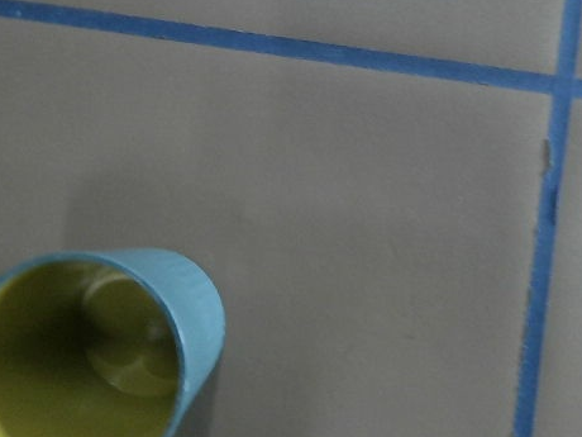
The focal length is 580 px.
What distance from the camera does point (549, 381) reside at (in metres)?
0.298

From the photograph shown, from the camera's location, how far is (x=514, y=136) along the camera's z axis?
299 millimetres

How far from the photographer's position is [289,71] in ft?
1.004

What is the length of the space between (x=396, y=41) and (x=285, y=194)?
9.9 centimetres

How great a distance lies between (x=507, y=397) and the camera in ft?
0.983

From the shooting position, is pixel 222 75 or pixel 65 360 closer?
pixel 65 360

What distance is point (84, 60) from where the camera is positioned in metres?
0.312

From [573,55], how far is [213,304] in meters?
0.226

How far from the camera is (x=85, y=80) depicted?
12.28 inches

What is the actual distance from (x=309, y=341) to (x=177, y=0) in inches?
7.56

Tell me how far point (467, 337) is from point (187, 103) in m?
0.190

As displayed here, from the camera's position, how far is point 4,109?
0.314 meters

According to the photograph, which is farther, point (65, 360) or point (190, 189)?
point (190, 189)

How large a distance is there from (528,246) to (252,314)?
0.485 feet

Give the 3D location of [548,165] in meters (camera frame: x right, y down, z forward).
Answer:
(0.134, -0.028, 0.298)

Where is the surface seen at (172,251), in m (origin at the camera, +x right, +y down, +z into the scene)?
(-0.061, 0.017, 0.304)

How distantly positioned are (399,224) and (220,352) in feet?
0.372

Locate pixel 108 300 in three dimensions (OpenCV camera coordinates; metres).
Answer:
(-0.092, 0.041, 0.301)

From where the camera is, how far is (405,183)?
30.3 cm

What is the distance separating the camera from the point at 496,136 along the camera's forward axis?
30.0 cm
